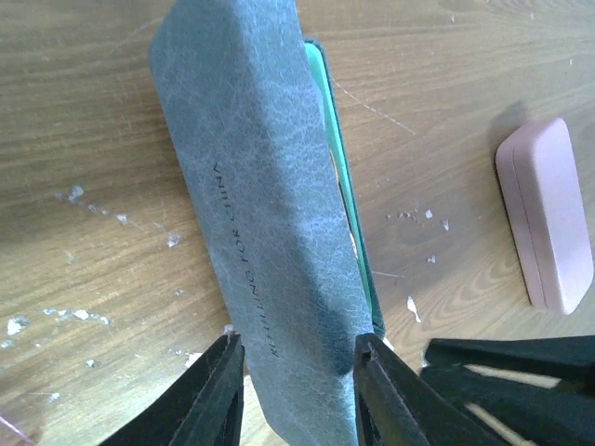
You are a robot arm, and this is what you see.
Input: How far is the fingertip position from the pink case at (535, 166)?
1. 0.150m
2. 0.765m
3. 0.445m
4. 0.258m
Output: 4. 0.258m
